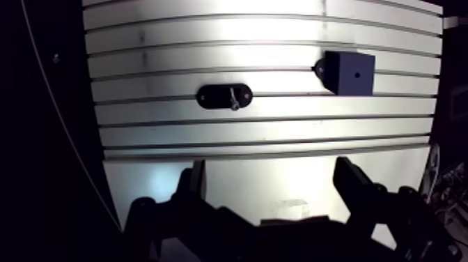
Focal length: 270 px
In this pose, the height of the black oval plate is 0.020 metres.
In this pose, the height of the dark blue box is 0.071 metres.
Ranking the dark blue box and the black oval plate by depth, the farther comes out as the black oval plate.
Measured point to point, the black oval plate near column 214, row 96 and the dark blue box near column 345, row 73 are 0.240 metres apart.
